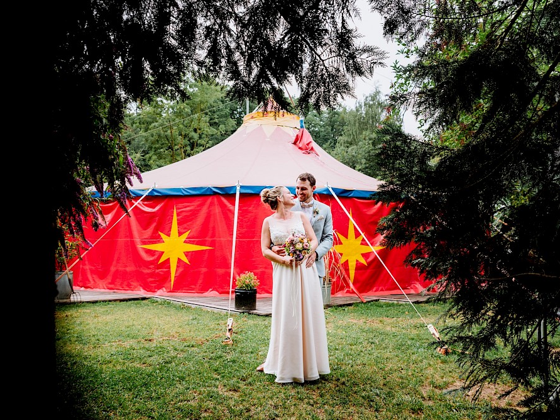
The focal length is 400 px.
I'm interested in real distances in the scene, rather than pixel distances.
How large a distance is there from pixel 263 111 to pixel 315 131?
31896 millimetres

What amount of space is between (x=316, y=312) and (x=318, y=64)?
219 cm

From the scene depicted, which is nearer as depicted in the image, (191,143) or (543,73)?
(543,73)

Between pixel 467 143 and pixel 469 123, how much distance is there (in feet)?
11.9

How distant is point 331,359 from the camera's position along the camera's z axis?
422 cm

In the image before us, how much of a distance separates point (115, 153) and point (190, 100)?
24.7 inches

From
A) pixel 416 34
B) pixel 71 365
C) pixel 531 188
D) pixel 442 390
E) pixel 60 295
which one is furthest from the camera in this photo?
pixel 60 295

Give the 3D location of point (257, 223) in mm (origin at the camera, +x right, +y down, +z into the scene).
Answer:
(-450, 271, 8030)

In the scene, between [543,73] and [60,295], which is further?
[60,295]

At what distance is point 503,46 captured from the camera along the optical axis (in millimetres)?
2251

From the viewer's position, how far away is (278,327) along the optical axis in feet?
12.0

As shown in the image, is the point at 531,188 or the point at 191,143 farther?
the point at 191,143

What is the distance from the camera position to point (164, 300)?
25.6 feet

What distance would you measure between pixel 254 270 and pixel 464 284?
20.6 feet

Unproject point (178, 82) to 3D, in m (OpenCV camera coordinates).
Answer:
(-0.60, -0.75, 2.37)

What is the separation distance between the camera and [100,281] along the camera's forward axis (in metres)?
9.09

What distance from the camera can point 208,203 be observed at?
26.9ft

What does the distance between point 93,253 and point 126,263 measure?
2.92 ft

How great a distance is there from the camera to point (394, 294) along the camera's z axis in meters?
8.76

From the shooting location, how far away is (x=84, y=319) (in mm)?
6237

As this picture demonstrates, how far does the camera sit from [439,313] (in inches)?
258

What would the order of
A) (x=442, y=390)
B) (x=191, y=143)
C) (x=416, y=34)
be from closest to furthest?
1. (x=416, y=34)
2. (x=442, y=390)
3. (x=191, y=143)

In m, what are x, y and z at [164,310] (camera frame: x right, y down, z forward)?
(-1.97, 1.73, 6.91)
